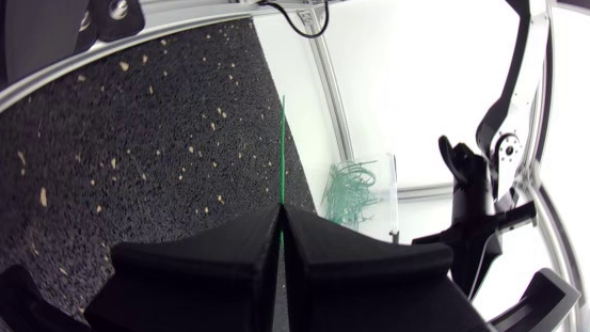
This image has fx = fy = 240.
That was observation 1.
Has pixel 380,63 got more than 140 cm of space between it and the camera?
No.
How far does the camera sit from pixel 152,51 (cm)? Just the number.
15.3
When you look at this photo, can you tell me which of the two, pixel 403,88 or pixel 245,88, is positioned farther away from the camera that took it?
pixel 403,88
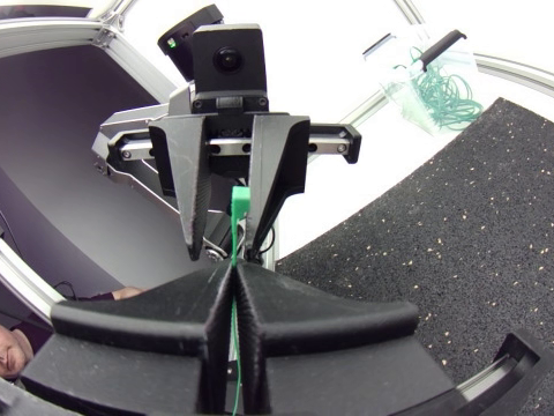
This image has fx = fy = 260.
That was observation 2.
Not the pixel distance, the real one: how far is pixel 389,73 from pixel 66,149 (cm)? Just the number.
172.5
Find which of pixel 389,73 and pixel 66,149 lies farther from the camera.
pixel 66,149
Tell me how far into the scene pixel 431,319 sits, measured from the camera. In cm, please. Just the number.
24.6
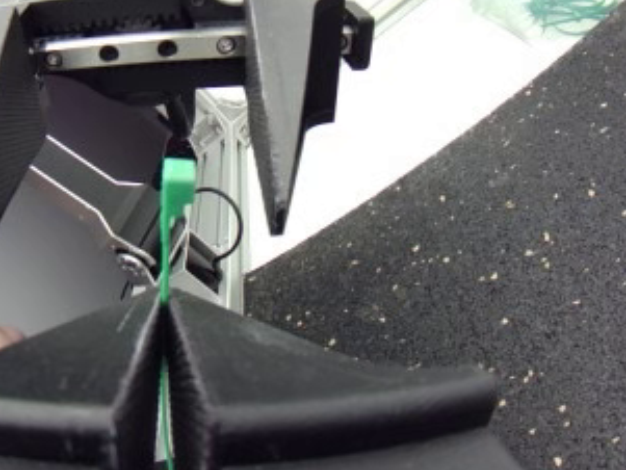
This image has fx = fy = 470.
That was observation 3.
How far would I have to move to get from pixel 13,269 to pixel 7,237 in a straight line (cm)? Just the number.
11.6
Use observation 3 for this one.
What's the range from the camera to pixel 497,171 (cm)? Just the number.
39.7
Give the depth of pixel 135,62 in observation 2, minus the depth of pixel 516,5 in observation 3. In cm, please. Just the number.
20.4
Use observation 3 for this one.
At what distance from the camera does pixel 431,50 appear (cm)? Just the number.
60.0
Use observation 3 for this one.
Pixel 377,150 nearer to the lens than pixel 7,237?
Yes.
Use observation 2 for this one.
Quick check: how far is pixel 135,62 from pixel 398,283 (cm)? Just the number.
83.1
